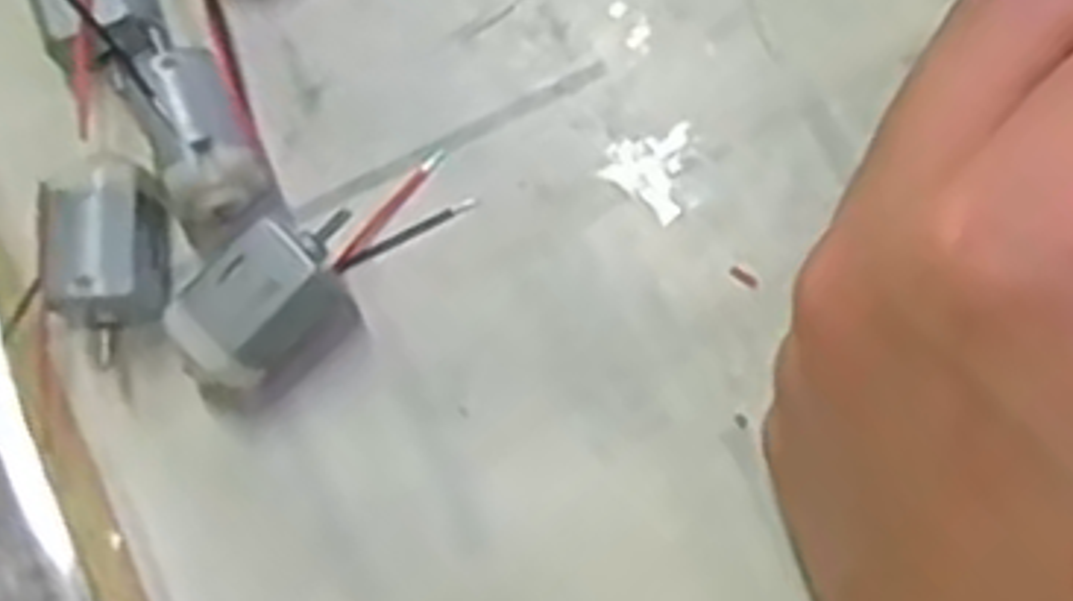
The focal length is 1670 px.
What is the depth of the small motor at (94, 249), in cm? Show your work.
Edges: (100, 157), (107, 367)
Real span ≈ 3.5 cm
Span in pixels = √((107 − 100)² + (367 − 157)²) = 210 px
Distance = focal length × real span ÷ span in pixels = 1670 × 3.5 ÷ 210 = 27.8 cm
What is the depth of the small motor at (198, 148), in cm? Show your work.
Edges: (153, 53), (240, 229)
Real span ≈ 3.4 cm
Span in pixels = √((240 − 153)² + (229 − 53)²) = 196 px
Distance = focal length × real span ÷ span in pixels = 1670 × 3.4 ÷ 196 = 29.0 cm
